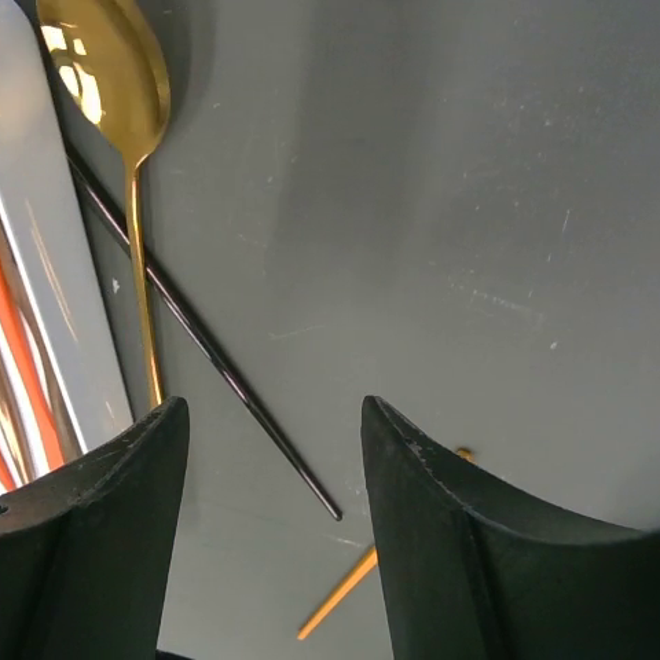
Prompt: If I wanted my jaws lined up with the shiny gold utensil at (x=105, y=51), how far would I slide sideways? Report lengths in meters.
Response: 0.048 m left

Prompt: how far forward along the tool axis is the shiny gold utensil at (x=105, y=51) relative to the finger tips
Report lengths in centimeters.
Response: approximately 8.1 cm

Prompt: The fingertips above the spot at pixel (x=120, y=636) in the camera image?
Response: yes

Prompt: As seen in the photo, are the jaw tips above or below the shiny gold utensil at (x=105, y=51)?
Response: below

